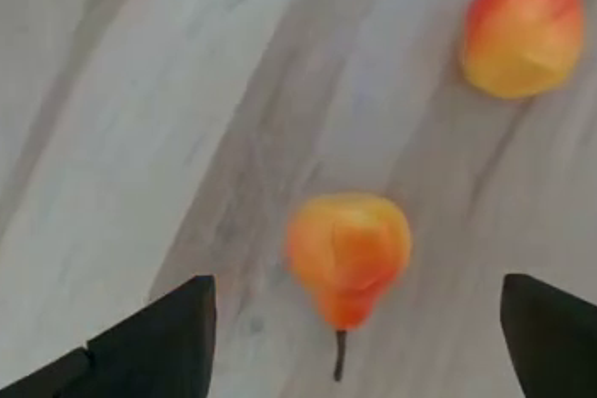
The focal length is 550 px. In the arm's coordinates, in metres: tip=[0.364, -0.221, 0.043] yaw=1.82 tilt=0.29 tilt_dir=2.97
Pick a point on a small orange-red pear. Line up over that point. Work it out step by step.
Small orange-red pear: at (347, 232)
Spot straight below the gripper: (338, 272)
Offset right in the picture ≈ 0.001 m
Offset up in the picture ≈ 0.010 m
Picture right, in the arm's axes = (cos(yaw), sin(yaw)) = (cos(1.82), sin(1.82)) = (-0.247, 0.969)
Picture up, in the arm's axes = (-sin(yaw), cos(yaw)) = (-0.969, -0.247)
Move = offset right × picture right + offset up × picture up = 0.001 × (-0.247, 0.969) + 0.010 × (-0.969, -0.247) = (-0.010, -0.002) m
Target = tip + move = (0.364, -0.221) + (-0.010, -0.002) = (0.354, -0.223) m
Length of the move = √((-0.010)² + (-0.002)²) = 0.010 m
Lined up already (within 0.02 m)? 0.010 < 0.02, so yes
